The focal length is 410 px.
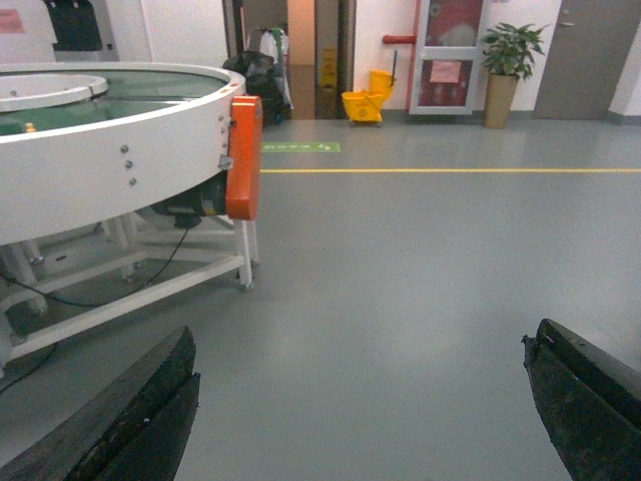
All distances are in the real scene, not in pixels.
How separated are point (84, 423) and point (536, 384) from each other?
111mm

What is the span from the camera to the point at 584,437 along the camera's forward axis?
0.266ft

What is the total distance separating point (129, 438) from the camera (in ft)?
0.241

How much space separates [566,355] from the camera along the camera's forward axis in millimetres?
87

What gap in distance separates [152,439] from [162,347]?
0.058ft

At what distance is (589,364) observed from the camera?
8.9cm

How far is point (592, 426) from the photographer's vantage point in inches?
3.07

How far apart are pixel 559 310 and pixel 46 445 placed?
6.407ft

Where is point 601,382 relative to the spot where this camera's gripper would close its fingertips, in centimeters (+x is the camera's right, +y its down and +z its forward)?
(4.6, 0.4, -2.0)

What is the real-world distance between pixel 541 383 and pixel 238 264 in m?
1.654

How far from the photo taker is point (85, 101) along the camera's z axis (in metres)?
1.469

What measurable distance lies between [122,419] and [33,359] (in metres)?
1.723

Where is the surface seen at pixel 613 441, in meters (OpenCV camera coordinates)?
(0.051, 0.034, 0.072)

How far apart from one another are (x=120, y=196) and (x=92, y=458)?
1.122 metres

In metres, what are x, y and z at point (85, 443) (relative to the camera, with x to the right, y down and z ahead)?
(-0.039, 0.031, 0.066)

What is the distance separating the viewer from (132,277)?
5.971ft

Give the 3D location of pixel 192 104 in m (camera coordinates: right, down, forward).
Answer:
(-0.397, -0.434, 1.191)

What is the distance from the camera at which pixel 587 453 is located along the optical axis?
81mm

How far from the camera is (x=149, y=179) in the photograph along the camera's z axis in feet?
3.621
